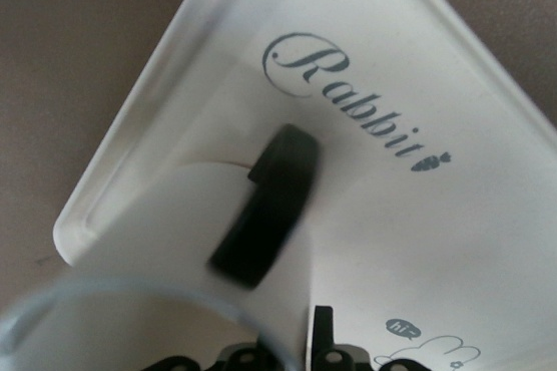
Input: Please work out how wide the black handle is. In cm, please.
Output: 1.9 cm.
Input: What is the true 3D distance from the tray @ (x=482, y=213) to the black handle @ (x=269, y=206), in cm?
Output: 10.9 cm.
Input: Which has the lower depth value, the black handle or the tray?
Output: The black handle.
